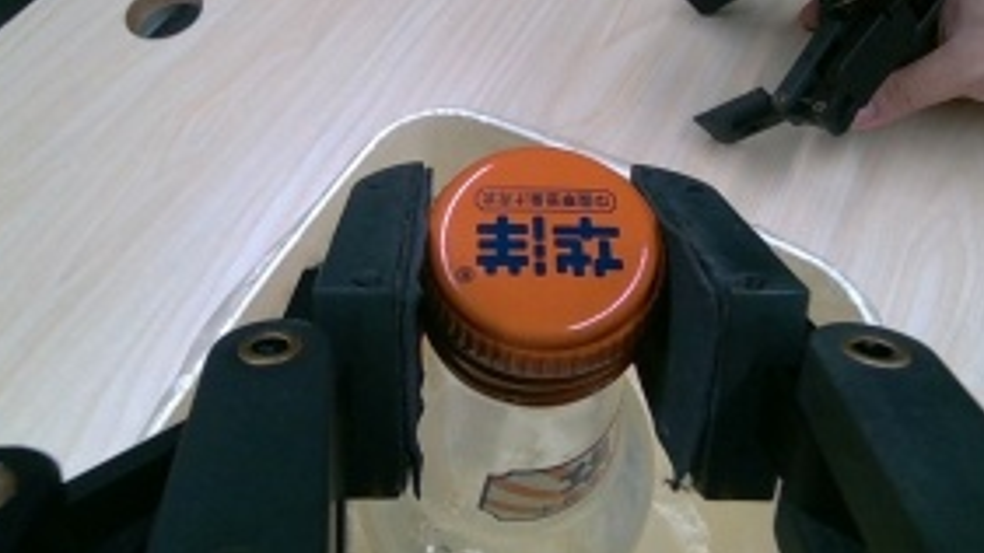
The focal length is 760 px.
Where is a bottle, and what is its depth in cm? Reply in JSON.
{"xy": [534, 358], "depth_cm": 8.2}
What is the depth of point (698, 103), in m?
0.420
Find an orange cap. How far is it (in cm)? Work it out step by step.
Position in the image: (544, 239)
Edges: (540, 404), (549, 149)
Size in the image = √((549 - 540)² + (404 - 149)²) = 255 px
Physical size ≈ 3.2 cm
Distance = focal length × physical size / size in the image = 760 × 3.2 / 255 = 9.5 cm
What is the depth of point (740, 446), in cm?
8.0
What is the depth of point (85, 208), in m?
0.401
